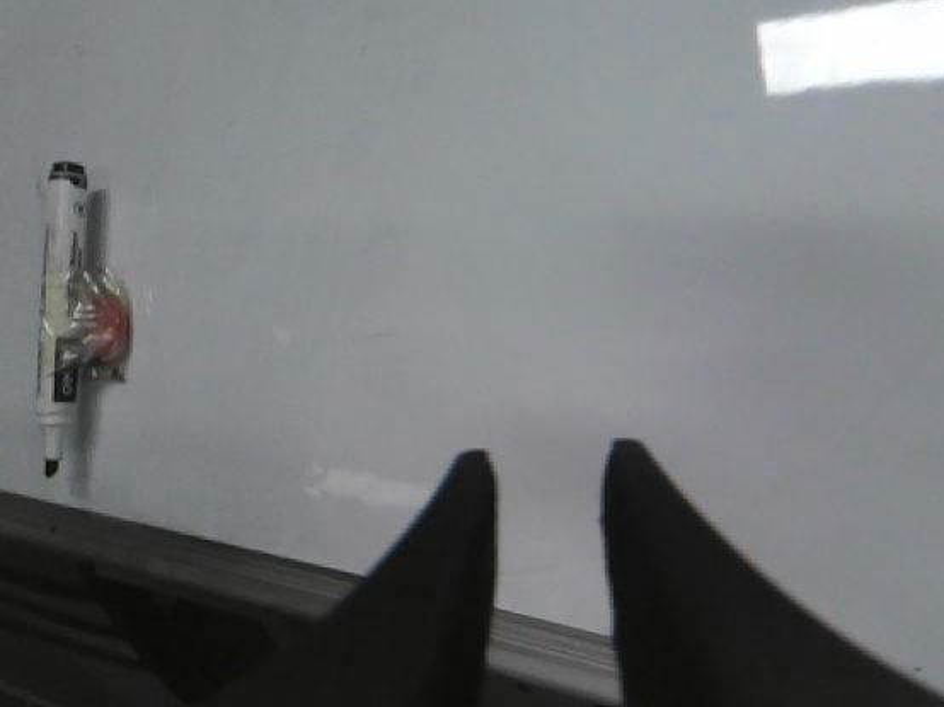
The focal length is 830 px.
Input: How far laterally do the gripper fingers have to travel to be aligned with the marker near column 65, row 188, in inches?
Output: 8.6 in to the left
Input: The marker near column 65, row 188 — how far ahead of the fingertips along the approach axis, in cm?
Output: about 27.7 cm
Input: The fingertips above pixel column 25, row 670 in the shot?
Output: yes
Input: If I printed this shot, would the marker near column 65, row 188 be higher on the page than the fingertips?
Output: yes
